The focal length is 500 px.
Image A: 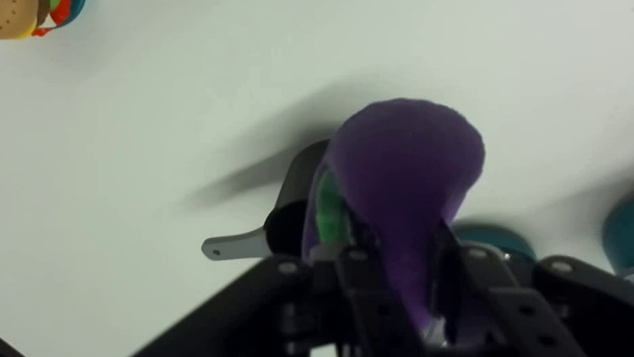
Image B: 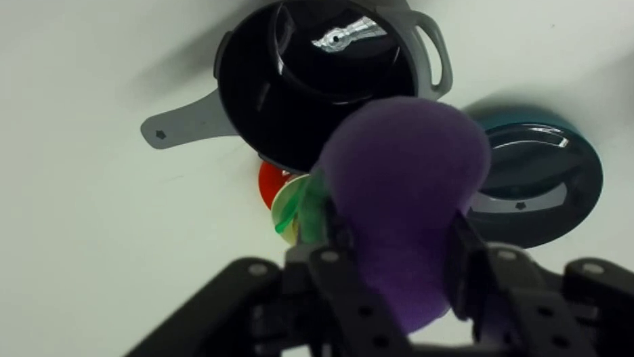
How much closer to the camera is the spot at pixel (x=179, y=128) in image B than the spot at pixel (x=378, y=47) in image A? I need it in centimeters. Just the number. 7.2
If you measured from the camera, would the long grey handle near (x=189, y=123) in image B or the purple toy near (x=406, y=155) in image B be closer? purple toy
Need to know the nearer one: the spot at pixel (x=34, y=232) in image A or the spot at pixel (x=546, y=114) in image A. spot at pixel (x=546, y=114) in image A
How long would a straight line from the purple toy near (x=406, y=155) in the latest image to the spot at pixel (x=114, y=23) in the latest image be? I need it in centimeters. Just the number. 29.2
